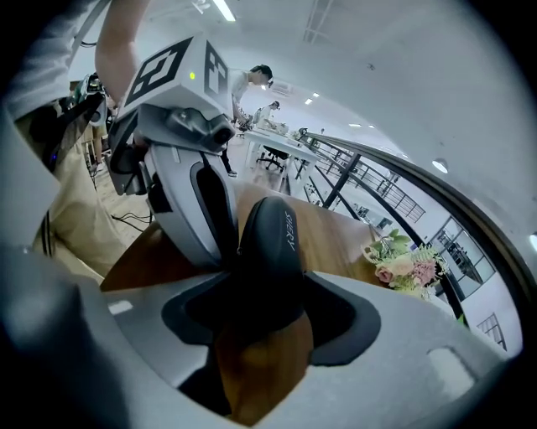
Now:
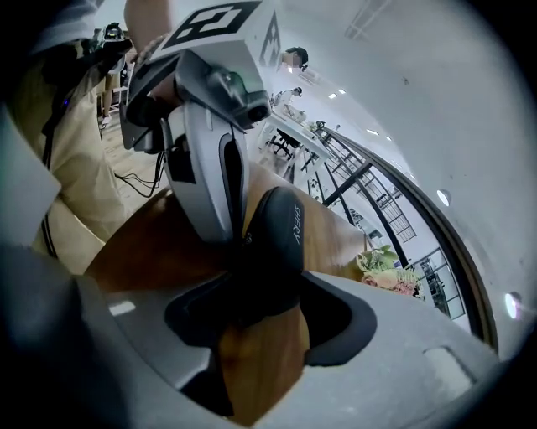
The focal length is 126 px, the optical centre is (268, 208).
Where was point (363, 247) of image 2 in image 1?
[371, 239]
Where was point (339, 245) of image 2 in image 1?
[342, 242]
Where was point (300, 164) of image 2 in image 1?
[293, 173]
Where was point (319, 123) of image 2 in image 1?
[301, 130]
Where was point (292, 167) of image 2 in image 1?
[286, 178]
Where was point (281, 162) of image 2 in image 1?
[275, 176]
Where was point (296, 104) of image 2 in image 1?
[276, 117]
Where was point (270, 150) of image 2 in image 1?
[262, 167]
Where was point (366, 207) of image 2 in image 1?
[368, 198]
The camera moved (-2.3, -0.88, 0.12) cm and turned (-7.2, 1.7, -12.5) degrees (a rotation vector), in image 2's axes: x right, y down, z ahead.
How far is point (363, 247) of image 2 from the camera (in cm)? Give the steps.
In image 1: (371, 239)
Lens distortion: too large to triangulate
Depth: about 30.4 cm
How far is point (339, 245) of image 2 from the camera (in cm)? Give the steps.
In image 1: (342, 242)
Lens distortion: too large to triangulate
Depth: about 24.9 cm
